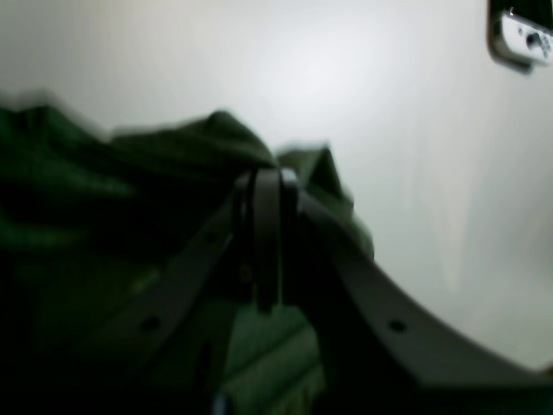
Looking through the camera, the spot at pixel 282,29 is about 20.1 centimeters away.
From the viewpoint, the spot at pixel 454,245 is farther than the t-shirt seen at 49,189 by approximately 17.4 centimeters.
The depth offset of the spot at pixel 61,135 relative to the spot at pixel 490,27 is -19.4 centimeters.
